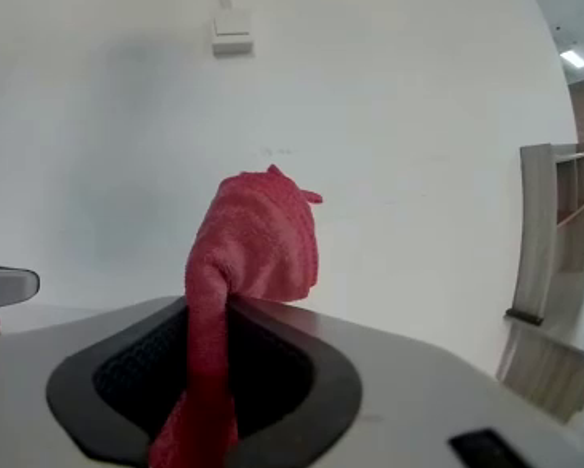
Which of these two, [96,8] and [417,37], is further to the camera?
[417,37]

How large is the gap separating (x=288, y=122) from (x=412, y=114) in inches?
12.60

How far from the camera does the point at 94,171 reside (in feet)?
1.179

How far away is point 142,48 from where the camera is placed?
0.331 meters

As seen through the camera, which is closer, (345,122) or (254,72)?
(254,72)

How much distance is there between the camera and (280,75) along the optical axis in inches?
16.95

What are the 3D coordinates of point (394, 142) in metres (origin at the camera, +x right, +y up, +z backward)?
(0.244, 0.195, -0.535)

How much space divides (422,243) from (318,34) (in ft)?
1.789

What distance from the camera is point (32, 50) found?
0.768 ft

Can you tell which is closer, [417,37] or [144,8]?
[144,8]

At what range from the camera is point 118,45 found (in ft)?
1.021

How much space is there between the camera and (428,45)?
0.528 meters

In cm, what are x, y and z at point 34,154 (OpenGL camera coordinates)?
(-53.9, 14.2, -30.4)

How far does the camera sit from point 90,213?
37.4cm

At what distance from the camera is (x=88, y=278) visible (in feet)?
1.309

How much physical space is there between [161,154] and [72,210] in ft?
0.758

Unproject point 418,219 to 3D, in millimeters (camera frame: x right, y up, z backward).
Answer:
(306, 24, -590)

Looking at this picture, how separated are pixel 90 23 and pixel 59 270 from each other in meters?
0.581

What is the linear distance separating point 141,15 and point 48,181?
43.1 centimetres

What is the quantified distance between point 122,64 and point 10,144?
336mm

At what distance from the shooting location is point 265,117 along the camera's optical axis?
439mm
